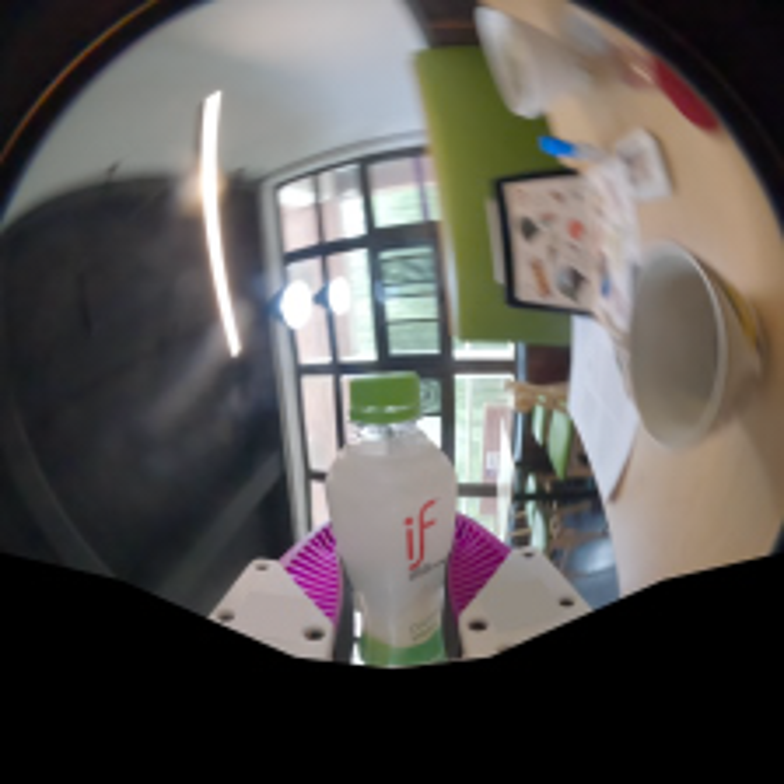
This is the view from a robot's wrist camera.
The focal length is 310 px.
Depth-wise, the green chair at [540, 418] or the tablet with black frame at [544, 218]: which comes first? The tablet with black frame is nearer the lens.
